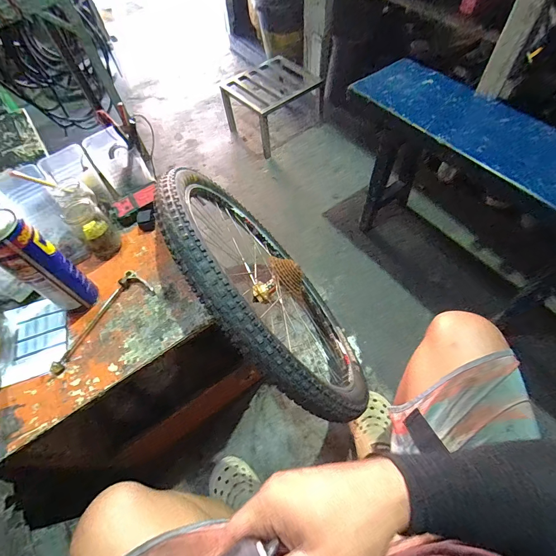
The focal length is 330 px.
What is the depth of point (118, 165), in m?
0.644
